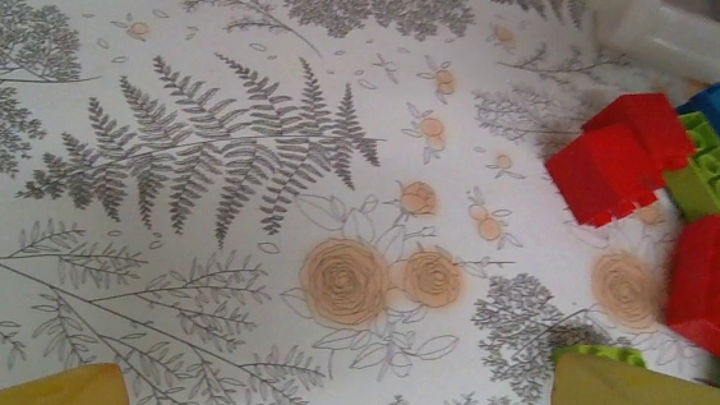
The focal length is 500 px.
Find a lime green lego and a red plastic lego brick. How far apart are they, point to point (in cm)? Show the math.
Lime green lego: at (701, 188), depth ≈ 26.4 cm
Red plastic lego brick: at (650, 115), depth ≈ 26.1 cm
Offset in the image plane ≈ 4.8 cm
Depth offset = 26.4 - 26.1 = 0.3 cm
Total distance = √(offset in the image plane² + depth offset²) = √(4.8² + 0.3²) = 4.8 cm
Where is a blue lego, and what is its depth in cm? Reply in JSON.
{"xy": [715, 102], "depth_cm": 28.0}
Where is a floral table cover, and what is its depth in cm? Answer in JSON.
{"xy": [262, 189], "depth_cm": 22.6}
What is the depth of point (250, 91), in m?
0.246
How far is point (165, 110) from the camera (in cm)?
23.1
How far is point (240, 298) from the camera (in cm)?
20.3
